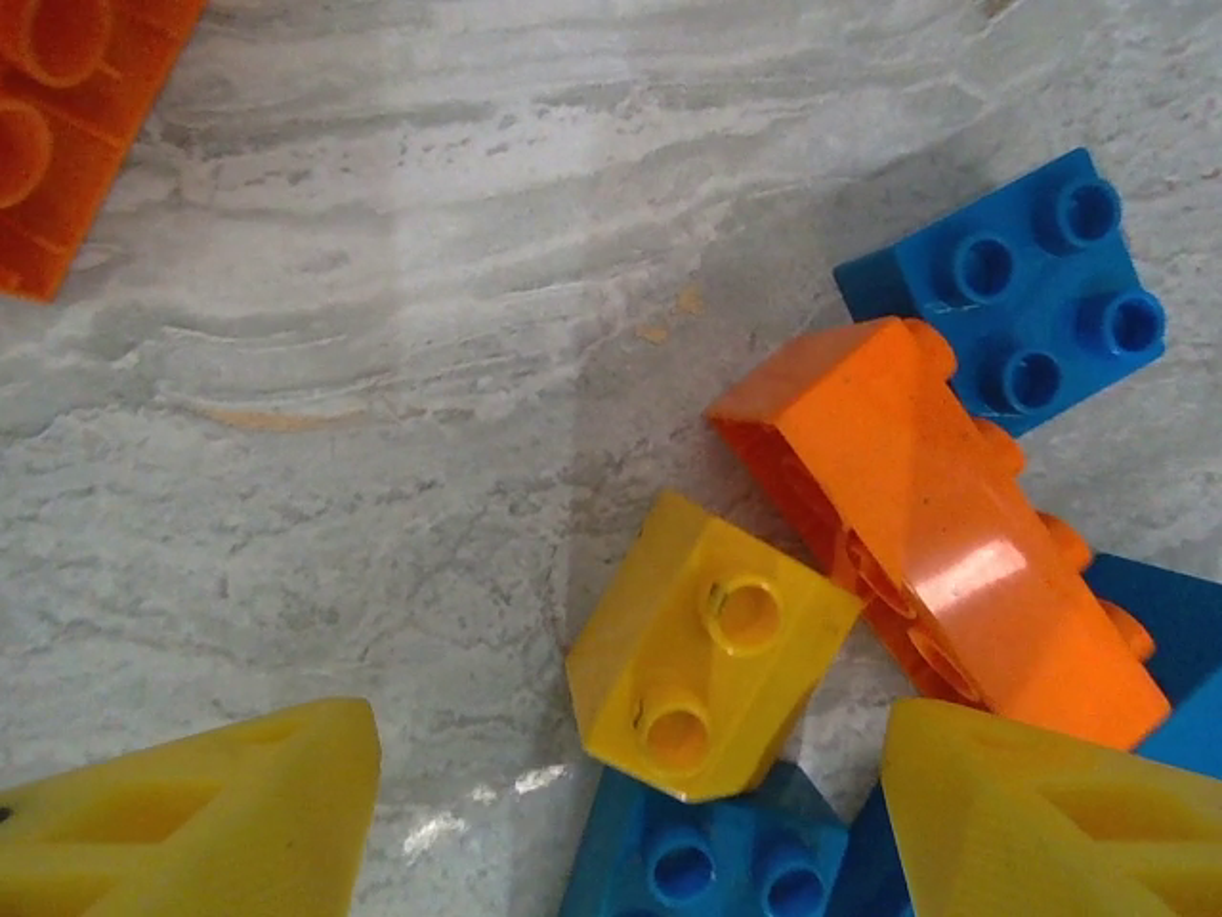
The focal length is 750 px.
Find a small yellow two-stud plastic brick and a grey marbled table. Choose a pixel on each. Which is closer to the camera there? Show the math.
Small yellow two-stud plastic brick: at (713, 646), depth ≈ 8.8 cm
Grey marbled table: at (384, 383), depth ≈ 10.8 cm
Comparison: 8.8 < 10.8
Closer: small yellow two-stud plastic brick
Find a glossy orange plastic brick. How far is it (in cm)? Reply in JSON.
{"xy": [917, 518], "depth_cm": 8.8}
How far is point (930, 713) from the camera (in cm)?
8.3
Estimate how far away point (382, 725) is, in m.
0.11
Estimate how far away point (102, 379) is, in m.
0.10
